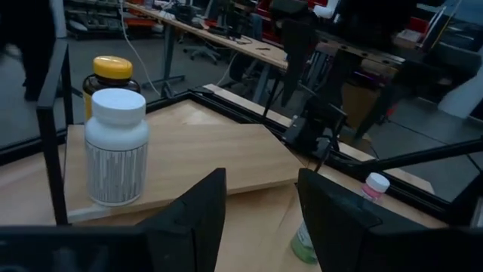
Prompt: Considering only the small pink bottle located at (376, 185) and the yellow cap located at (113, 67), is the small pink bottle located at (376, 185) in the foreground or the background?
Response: the background

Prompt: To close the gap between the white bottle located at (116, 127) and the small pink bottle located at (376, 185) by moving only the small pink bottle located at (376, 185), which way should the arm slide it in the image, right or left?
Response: left

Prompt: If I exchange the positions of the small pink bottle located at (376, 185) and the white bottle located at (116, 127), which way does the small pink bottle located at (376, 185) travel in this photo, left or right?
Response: left

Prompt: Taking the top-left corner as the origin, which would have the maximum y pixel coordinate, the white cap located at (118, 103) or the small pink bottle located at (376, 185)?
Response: the small pink bottle

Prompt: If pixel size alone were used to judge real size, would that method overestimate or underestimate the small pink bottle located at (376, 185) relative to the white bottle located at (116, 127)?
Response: underestimate

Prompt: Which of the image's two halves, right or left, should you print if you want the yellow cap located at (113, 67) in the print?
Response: left

